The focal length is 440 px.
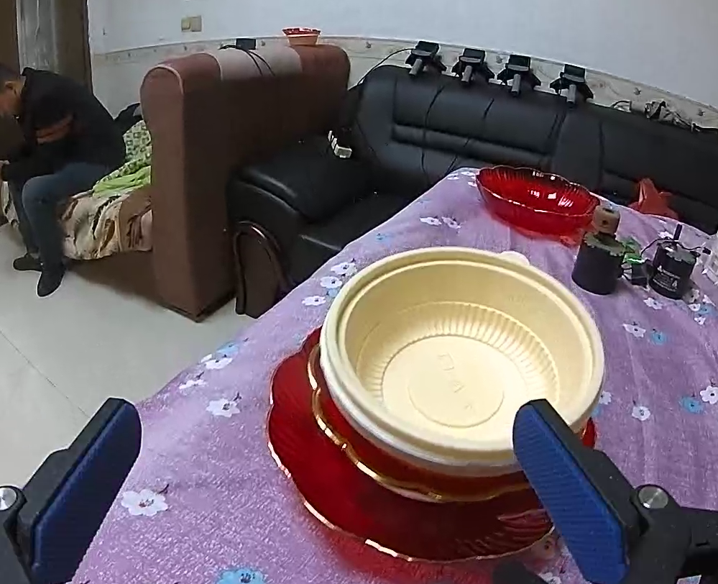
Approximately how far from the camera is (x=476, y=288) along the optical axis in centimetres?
26.1

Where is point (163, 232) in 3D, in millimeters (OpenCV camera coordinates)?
(-641, -192, 1339)

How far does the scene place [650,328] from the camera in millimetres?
388

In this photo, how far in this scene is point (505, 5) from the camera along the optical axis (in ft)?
4.48

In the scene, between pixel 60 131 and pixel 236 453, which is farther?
pixel 60 131

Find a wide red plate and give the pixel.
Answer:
(387, 514)

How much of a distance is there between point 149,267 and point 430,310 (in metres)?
1.55

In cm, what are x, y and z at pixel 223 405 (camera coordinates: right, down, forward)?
(-8.8, 7.5, 27.4)

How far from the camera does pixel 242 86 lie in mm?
1213

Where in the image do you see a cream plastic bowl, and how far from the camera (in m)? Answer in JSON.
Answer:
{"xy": [463, 358], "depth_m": 0.251}

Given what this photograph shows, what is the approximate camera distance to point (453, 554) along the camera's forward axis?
0.17 metres

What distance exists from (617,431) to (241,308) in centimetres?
142.7

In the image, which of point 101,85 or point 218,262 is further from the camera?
point 101,85

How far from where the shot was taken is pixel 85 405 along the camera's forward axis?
44.77 inches

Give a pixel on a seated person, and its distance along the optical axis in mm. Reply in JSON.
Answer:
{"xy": [49, 163], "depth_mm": 1395}

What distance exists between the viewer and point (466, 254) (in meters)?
0.26

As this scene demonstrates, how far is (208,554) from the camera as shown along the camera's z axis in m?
0.19

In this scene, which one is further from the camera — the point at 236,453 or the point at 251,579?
the point at 236,453

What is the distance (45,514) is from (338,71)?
6.167 ft

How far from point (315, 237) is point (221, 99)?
50.6 centimetres
